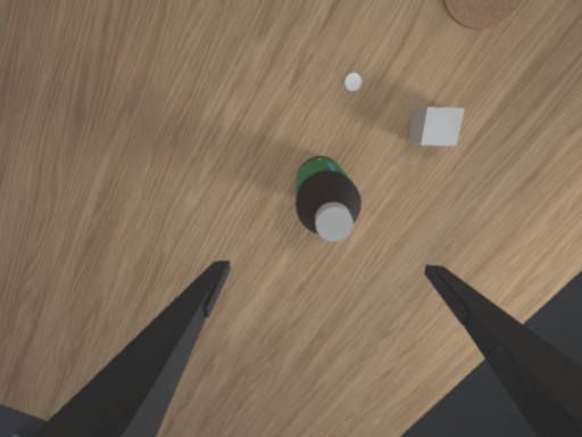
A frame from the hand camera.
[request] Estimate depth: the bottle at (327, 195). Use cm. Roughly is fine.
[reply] approximately 25 cm
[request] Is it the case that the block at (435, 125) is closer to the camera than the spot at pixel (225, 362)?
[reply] yes
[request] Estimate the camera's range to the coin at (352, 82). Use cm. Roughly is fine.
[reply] approximately 34 cm
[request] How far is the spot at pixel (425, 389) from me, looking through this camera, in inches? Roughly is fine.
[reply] approximately 20 in
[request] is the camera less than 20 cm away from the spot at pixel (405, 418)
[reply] no
